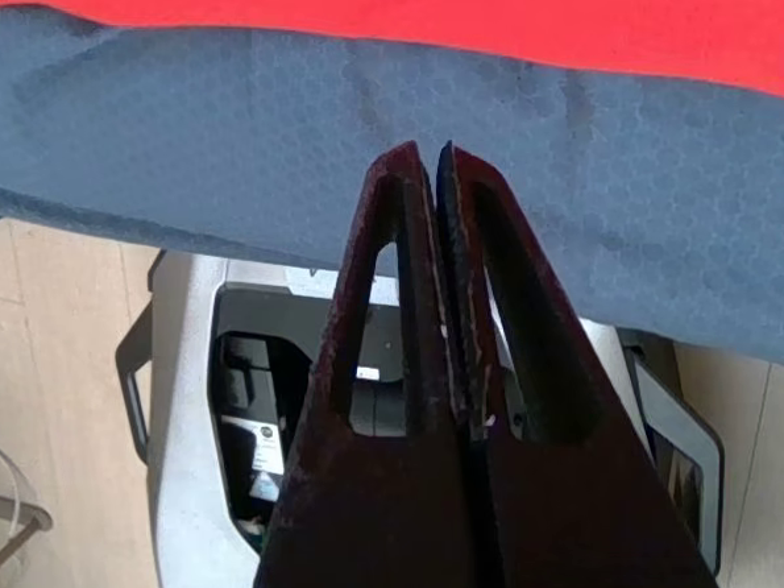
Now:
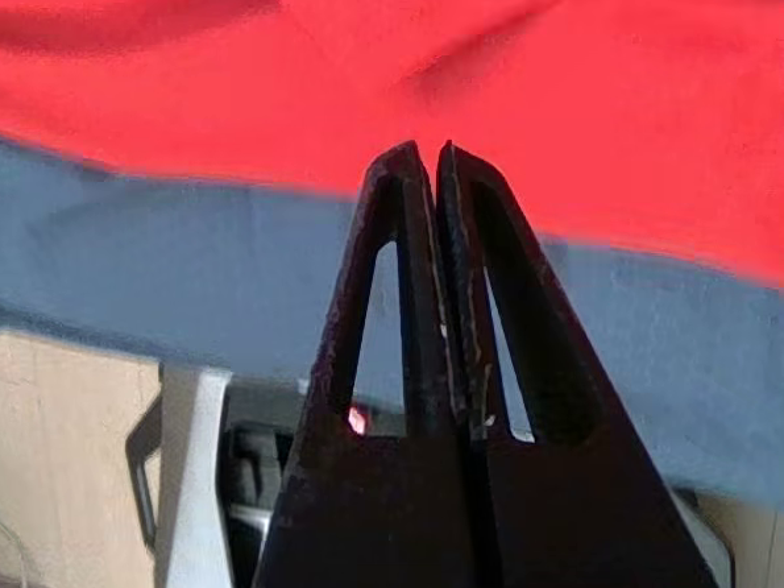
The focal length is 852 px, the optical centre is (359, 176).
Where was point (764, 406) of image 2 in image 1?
out of view
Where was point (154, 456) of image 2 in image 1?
[145, 364]
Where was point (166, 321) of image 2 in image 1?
[158, 194]
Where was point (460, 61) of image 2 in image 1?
out of view
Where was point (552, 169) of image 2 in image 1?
out of view
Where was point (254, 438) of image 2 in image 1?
[246, 343]
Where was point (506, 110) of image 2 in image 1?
out of view
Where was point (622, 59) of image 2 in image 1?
out of view
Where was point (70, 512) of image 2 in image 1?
[61, 428]
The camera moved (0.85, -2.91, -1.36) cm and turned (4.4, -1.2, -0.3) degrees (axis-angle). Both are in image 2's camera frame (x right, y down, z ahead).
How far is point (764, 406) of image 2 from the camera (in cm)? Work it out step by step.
Same point in image 1: out of view, so can't triangulate
Estimated depth ≈ 25.6 cm
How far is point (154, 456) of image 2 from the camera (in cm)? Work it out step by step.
Same point in image 1: (145, 364)
Lens distortion: small
Corrected for the turn = (145, 364) rotated by (-4.4, 1.2, 0.3) degrees = (159, 432)
Shift in y = 432 − 456 = -24 px
Pixels from centre = 432 − 176 = 256 px
Depth = (focal length × move down − pixels from centre × move ahead) / shift = (852 × (-2.91) − 256 × (-1.36)) / (-24) = (-2479.32 − (-348.16)) / (-24) = -2131.16 / (-24) = 88.8 cm
